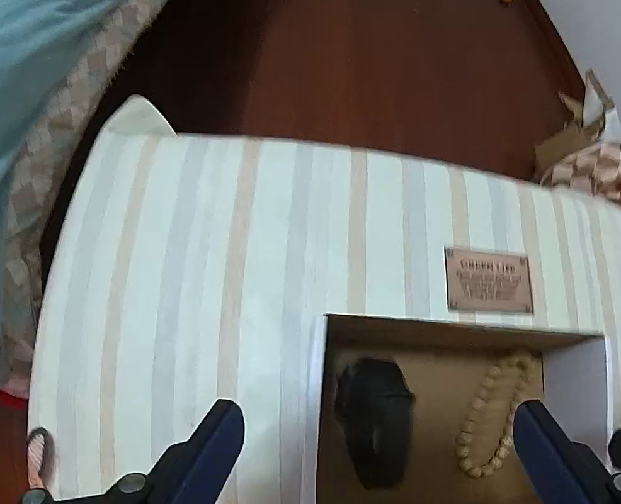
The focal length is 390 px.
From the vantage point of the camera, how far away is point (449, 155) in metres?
0.855

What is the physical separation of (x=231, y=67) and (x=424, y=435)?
3.161 feet

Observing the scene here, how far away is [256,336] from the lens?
0.243 metres

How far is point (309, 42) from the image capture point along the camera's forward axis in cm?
96.8

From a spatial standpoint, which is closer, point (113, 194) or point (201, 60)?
point (113, 194)

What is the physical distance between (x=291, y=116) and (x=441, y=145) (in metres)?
0.361

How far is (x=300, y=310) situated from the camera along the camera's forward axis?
250 mm

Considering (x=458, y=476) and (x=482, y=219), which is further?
(x=482, y=219)

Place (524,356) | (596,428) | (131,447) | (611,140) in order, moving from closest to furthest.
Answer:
(596,428), (131,447), (524,356), (611,140)

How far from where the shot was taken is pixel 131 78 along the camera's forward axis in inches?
35.31

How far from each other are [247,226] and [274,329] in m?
0.074

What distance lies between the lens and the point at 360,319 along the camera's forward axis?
0.181 meters

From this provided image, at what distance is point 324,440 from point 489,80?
110.6 centimetres

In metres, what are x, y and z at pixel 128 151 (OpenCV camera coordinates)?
(-0.154, -0.086, 0.290)

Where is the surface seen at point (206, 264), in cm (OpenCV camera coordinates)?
(-7.1, 0.7, 25.8)

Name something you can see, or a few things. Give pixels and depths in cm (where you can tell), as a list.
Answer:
- tan bead bracelet [490, 424]
- black watch [376, 424]: 17.3 cm
- striped box [223, 272]: 25.7 cm

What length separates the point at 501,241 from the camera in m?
0.278

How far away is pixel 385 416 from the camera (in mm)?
172
